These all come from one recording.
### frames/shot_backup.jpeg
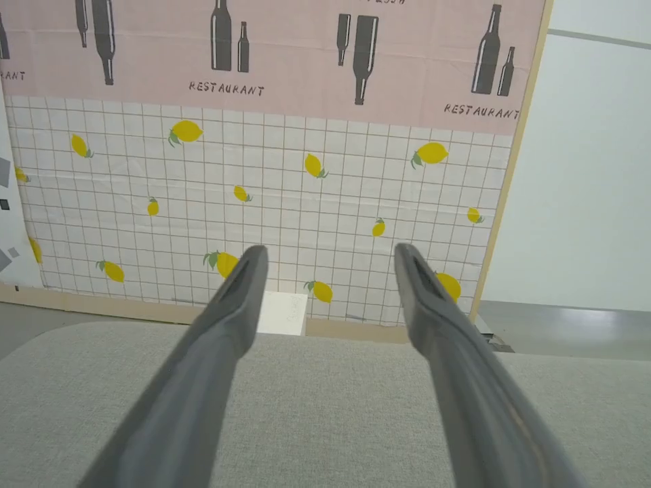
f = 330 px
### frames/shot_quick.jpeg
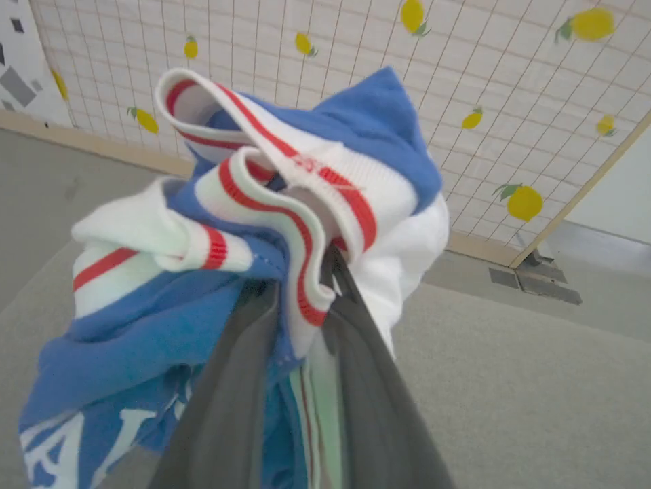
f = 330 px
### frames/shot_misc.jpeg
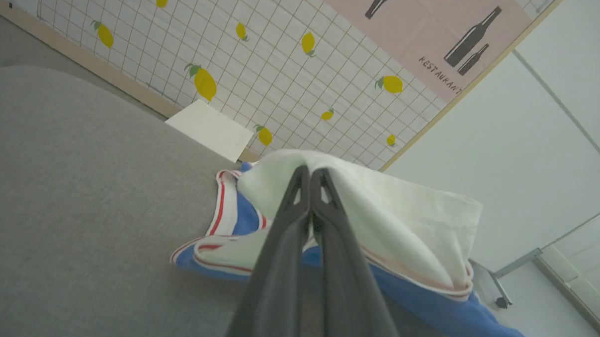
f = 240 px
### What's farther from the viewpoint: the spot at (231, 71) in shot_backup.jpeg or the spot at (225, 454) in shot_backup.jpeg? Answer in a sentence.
As for the spot at (231, 71) in shot_backup.jpeg and the spot at (225, 454) in shot_backup.jpeg, the farther away is the spot at (231, 71) in shot_backup.jpeg.

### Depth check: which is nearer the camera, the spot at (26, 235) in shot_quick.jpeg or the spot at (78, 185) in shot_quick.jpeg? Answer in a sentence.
Of the spot at (78, 185) in shot_quick.jpeg and the spot at (26, 235) in shot_quick.jpeg, the one nearer the lens is the spot at (26, 235) in shot_quick.jpeg.

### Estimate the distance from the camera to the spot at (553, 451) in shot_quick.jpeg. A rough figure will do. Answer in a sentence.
The range from the camera to the spot at (553, 451) in shot_quick.jpeg is 26 centimetres.

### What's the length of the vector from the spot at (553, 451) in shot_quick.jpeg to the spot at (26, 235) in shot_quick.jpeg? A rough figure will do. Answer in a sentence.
The direct distance between the spot at (553, 451) in shot_quick.jpeg and the spot at (26, 235) in shot_quick.jpeg works out to 100 centimetres.

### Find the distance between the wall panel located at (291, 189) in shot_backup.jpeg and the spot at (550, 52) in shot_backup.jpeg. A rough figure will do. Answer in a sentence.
Between the wall panel located at (291, 189) in shot_backup.jpeg and the spot at (550, 52) in shot_backup.jpeg, the distance is 80 centimetres.

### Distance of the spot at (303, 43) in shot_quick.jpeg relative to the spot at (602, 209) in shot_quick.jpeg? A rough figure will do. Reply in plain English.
Straight-line distance, the spot at (602, 209) in shot_quick.jpeg to the spot at (303, 43) in shot_quick.jpeg: 97 centimetres.

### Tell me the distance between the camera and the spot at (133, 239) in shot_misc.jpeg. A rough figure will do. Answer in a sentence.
Along the camera's viewing axis, the spot at (133, 239) in shot_misc.jpeg is 22 centimetres out.

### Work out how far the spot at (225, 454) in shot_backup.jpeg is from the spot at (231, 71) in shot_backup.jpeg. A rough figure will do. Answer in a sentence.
The spot at (231, 71) in shot_backup.jpeg lies at a distance from the spot at (225, 454) in shot_backup.jpeg of about 75 centimetres.

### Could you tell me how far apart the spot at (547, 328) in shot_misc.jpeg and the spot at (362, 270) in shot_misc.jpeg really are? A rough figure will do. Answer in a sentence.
Measured point to point, the spot at (547, 328) in shot_misc.jpeg and the spot at (362, 270) in shot_misc.jpeg are 245 centimetres apart.

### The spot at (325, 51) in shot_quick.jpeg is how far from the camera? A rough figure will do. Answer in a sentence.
The distance between the lens and the spot at (325, 51) in shot_quick.jpeg is 62 centimetres.

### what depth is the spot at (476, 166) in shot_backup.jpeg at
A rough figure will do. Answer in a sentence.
Measured from the camera, the spot at (476, 166) in shot_backup.jpeg is 80 centimetres away.

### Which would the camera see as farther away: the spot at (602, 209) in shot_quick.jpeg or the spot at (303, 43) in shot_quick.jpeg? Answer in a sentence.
Of the spot at (602, 209) in shot_quick.jpeg and the spot at (303, 43) in shot_quick.jpeg, the more distant from the viewpoint is the spot at (602, 209) in shot_quick.jpeg.

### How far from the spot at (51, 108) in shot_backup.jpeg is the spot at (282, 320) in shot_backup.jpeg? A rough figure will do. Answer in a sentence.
The 3D distance between the spot at (282, 320) in shot_backup.jpeg and the spot at (51, 108) in shot_backup.jpeg comes to 78 centimetres.

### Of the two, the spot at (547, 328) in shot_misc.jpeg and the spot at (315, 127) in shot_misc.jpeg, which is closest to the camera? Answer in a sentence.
Between the spot at (547, 328) in shot_misc.jpeg and the spot at (315, 127) in shot_misc.jpeg, the lens is nearest to the spot at (315, 127) in shot_misc.jpeg.

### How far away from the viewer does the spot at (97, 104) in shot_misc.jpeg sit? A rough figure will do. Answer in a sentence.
From the lens, the spot at (97, 104) in shot_misc.jpeg is about 31 centimetres away.

